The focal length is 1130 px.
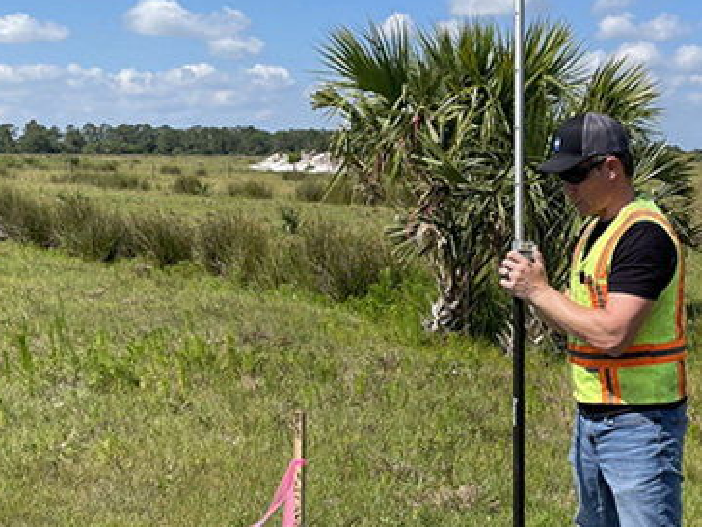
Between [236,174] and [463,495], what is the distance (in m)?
44.2

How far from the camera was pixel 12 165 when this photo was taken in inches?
2711

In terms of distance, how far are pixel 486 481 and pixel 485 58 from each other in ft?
17.2

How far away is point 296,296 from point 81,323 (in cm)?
309

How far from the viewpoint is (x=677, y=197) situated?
448 inches

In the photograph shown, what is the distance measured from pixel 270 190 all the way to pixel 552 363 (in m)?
29.0

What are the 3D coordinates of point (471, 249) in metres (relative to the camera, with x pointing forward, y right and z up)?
(11.78, 1.25, 0.14)

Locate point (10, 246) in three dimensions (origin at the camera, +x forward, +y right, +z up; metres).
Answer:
(22.69, -6.19, 0.33)

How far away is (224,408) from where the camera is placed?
9035 millimetres

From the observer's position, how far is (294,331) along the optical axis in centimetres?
1246

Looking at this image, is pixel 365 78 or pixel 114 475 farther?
pixel 365 78

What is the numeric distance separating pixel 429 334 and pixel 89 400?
3966 mm

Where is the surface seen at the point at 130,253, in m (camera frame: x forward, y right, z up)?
(20.95, -3.77, 0.18)

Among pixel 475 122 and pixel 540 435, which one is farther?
pixel 475 122

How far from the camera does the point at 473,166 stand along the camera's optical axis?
11194 mm

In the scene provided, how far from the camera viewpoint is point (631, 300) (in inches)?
134

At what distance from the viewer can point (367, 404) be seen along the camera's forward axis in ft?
30.5

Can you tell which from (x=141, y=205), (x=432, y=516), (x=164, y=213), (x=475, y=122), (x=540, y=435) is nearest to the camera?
(x=432, y=516)

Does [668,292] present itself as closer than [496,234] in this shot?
Yes

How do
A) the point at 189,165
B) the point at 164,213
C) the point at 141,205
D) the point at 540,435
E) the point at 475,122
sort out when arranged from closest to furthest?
1. the point at 540,435
2. the point at 475,122
3. the point at 164,213
4. the point at 141,205
5. the point at 189,165

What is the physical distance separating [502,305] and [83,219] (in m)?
11.3

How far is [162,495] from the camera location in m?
7.09

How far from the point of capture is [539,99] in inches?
433
